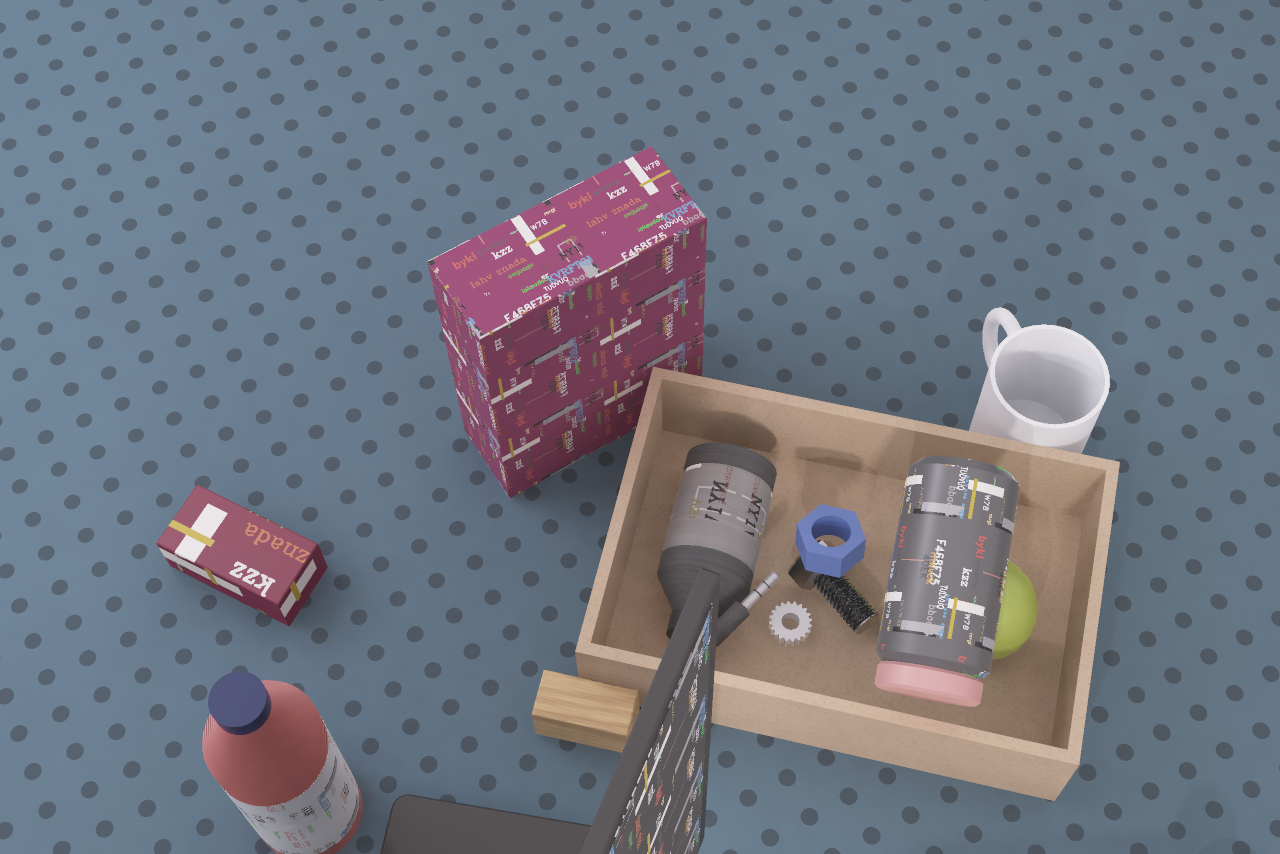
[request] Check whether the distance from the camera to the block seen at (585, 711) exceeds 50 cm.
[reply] yes
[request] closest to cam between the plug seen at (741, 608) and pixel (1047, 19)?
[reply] plug seen at (741, 608)
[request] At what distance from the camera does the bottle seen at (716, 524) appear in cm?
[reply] 112.3
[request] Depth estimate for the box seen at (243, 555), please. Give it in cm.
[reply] 114.4
